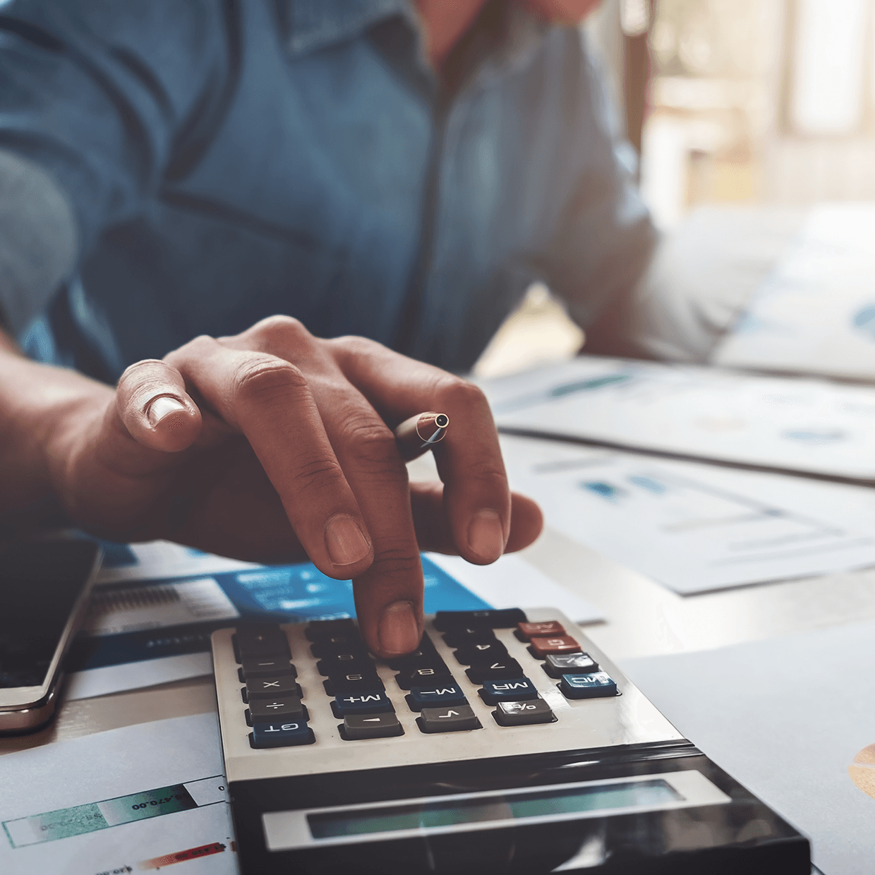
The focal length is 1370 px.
How far does the camera sit from the black calculator key near [480, 619] (cm)? Leave out the unit.
40.4

How far into the scene is the paper document near [202, 606], counting from the camera (cm)? Leave out the unit.
43.9

How far does the black calculator key near [480, 619] extend at its longest (cm)? Leave out the unit.
2.7

